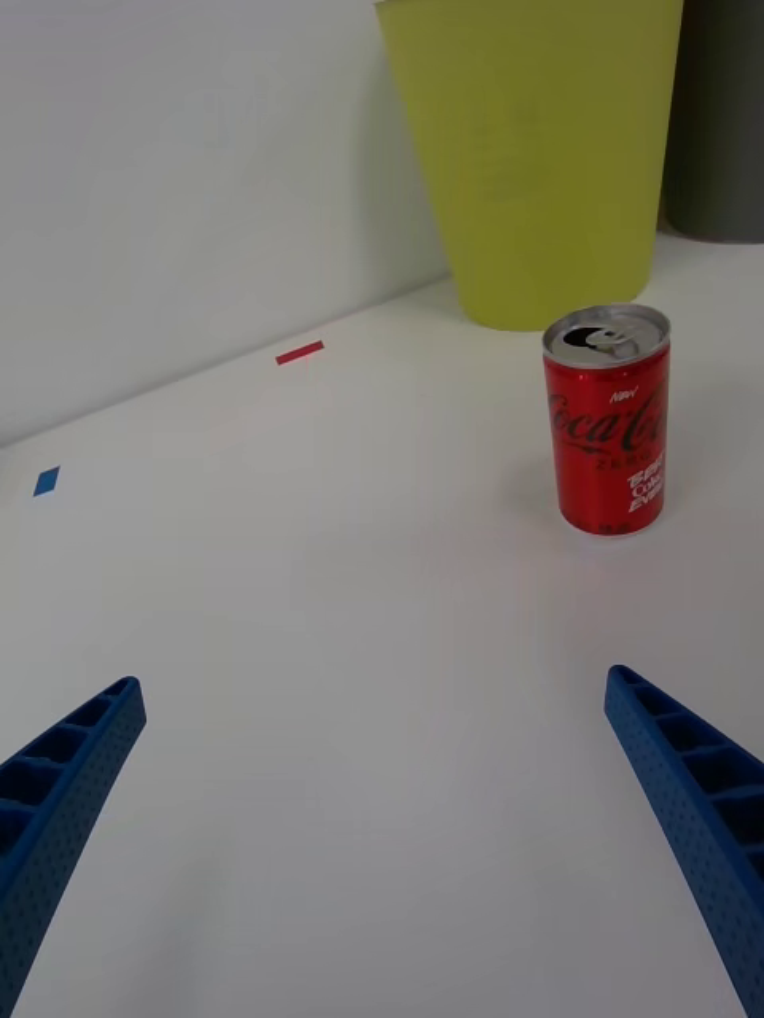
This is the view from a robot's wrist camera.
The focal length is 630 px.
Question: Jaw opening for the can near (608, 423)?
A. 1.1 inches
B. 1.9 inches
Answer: B

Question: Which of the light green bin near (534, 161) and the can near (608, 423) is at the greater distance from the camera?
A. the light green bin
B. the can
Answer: A

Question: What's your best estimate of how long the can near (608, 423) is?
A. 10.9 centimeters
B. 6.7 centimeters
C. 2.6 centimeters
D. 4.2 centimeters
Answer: A

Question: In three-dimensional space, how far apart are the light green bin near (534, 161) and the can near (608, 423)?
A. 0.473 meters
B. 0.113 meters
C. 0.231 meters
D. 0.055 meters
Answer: C

